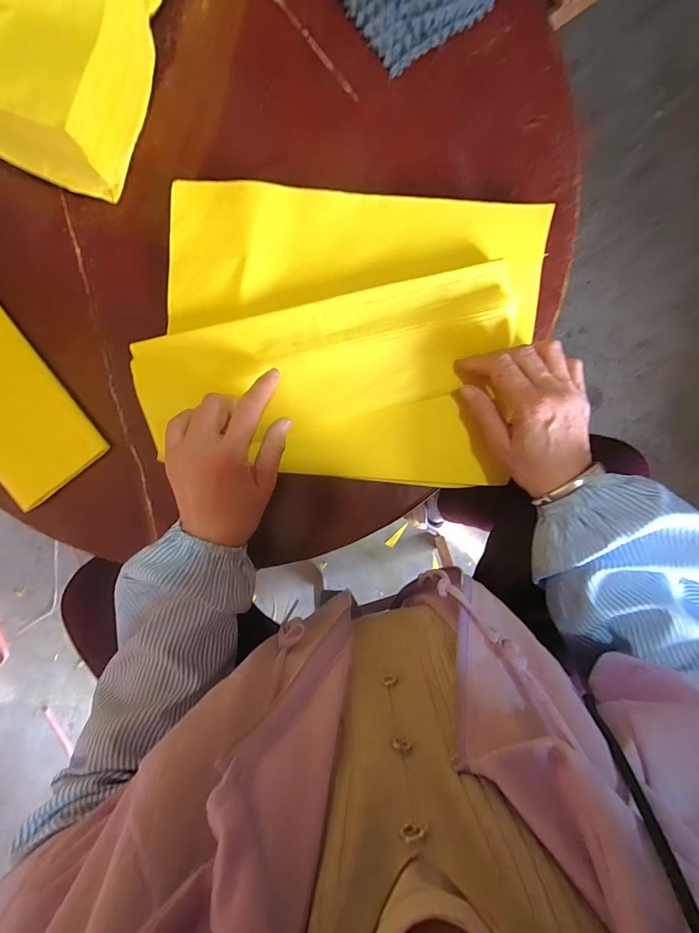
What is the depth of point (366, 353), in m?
0.35
